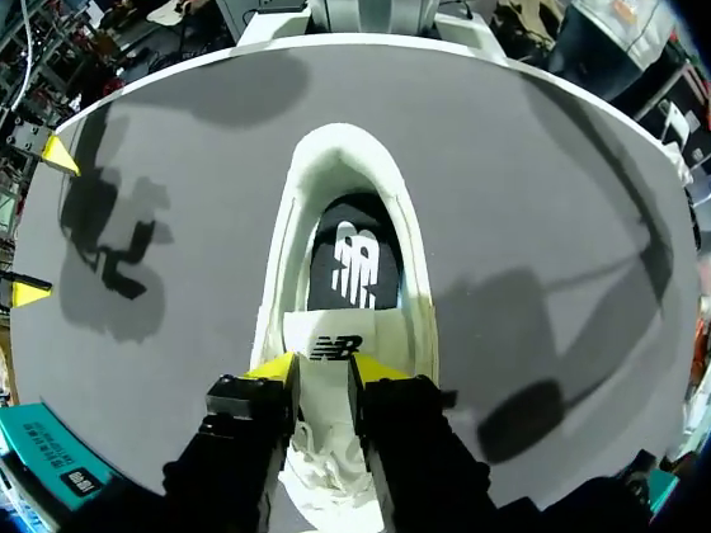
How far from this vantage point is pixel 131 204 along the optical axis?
23.0 cm

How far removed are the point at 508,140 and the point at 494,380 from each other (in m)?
0.238

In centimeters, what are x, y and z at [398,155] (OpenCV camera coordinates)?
(4.0, -10.0, 22.9)

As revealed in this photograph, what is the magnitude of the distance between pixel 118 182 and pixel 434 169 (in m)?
0.381

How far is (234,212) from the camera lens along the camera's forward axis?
224 mm

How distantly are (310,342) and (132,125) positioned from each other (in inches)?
16.15

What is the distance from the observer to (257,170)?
230 mm

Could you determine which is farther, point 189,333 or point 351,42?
point 351,42

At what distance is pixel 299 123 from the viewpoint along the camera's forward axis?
23.7cm

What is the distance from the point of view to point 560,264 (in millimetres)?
210

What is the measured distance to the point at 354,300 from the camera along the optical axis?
0.170 metres

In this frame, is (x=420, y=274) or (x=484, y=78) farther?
(x=484, y=78)

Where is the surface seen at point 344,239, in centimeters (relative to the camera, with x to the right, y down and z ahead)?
(-0.7, -1.8, 17.6)

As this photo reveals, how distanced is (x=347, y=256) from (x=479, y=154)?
17.3 cm

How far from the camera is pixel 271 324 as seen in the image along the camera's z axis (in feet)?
0.423

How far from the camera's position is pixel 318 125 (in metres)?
0.236

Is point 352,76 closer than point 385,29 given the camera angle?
Yes
